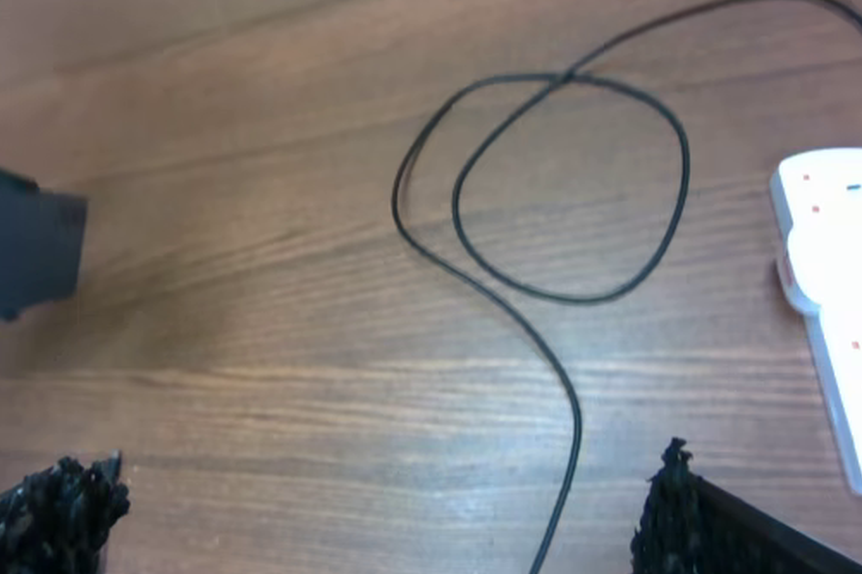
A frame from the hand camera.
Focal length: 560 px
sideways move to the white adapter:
Right by 256 mm.
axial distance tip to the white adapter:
198 mm.
